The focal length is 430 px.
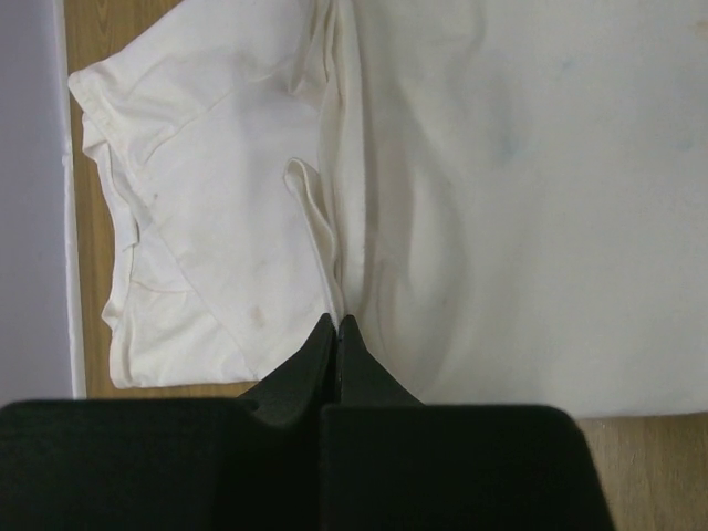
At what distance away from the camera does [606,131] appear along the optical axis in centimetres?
16.5

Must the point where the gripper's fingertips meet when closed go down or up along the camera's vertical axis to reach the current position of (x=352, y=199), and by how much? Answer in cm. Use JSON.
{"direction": "up", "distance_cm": 4.8}

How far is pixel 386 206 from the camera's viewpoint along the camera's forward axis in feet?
0.633

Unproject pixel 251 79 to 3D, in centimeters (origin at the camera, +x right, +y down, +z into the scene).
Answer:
(-6.3, -11.4, 25.6)

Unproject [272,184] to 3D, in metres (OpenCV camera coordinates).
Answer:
(-0.048, -0.049, 0.246)

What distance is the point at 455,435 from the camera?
3.2 cm

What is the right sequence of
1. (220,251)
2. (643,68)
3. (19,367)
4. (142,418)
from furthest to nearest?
1. (19,367)
2. (220,251)
3. (643,68)
4. (142,418)

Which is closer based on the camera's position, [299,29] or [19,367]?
[299,29]

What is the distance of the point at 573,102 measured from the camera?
170mm

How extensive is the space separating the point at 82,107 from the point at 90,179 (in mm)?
61

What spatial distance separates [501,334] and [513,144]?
80mm

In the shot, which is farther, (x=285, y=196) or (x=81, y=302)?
(x=81, y=302)

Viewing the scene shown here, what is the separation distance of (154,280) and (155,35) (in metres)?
0.174

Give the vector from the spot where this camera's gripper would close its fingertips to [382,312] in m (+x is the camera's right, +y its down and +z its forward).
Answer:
(0.017, 0.000, 0.042)

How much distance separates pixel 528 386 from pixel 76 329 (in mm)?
413

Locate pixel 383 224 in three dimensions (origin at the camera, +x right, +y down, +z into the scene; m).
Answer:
(0.012, -0.021, 0.193)

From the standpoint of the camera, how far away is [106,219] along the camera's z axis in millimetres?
367

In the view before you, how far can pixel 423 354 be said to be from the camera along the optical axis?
7.60 inches

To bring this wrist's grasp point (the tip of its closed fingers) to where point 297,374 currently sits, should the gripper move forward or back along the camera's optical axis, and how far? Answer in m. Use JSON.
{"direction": "back", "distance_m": 0.056}

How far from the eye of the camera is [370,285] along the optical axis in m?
0.191

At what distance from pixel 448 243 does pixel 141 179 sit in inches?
9.73

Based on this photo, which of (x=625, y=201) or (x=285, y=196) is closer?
(x=625, y=201)

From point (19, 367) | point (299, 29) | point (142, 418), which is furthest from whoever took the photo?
point (19, 367)

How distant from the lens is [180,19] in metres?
0.287

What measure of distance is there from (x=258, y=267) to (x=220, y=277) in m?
0.034

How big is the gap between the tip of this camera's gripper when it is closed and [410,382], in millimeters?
64

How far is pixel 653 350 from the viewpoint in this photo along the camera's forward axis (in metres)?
0.161
